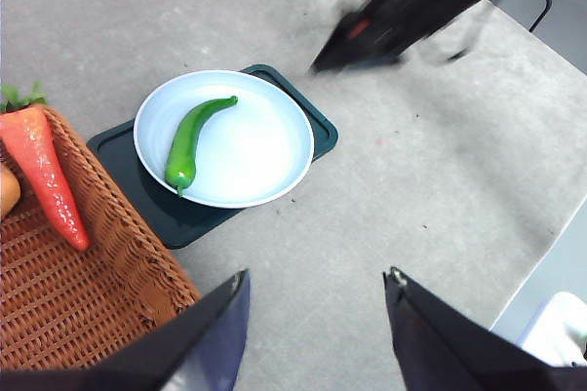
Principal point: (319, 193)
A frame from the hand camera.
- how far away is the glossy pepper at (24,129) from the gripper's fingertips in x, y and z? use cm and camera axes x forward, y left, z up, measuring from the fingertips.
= (26.4, 26.3, 8.4)
